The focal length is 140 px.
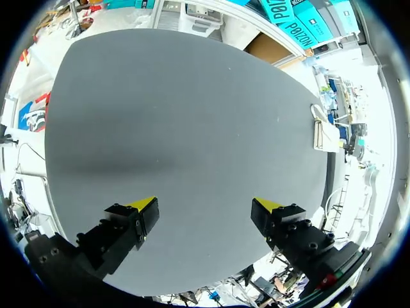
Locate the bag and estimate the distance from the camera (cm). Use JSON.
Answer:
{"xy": [320, 131], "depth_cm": 48.7}

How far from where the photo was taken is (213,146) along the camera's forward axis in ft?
0.866

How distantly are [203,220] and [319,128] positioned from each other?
67.2 centimetres

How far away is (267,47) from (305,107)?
2.742ft

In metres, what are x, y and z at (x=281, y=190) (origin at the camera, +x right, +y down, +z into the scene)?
(0.245, 0.121, 0.367)

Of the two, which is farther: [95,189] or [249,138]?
[249,138]

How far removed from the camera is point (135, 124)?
20.4 centimetres

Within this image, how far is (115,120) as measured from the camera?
0.189 m

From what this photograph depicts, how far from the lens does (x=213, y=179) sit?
26.6 centimetres

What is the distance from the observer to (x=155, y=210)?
0.356 ft

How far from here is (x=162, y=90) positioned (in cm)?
22.1

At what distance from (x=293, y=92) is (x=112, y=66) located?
56.4cm

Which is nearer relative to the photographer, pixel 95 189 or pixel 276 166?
pixel 95 189

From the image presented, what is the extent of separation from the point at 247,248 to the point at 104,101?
1.647 ft

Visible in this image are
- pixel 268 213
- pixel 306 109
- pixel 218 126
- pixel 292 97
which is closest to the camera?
pixel 268 213

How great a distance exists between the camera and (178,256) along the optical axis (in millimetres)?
237

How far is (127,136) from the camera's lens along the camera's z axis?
0.199 meters

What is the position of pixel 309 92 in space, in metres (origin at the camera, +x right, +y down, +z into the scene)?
(0.534, -0.308, 0.483)
